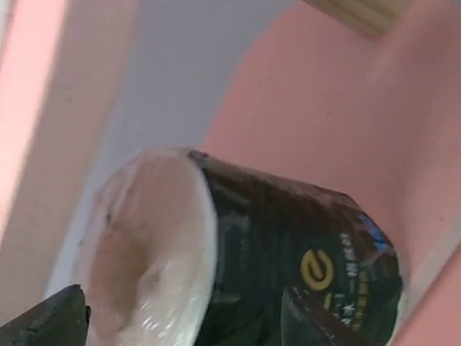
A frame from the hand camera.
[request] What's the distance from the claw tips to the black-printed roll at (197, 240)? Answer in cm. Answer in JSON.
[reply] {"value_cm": 2.2}
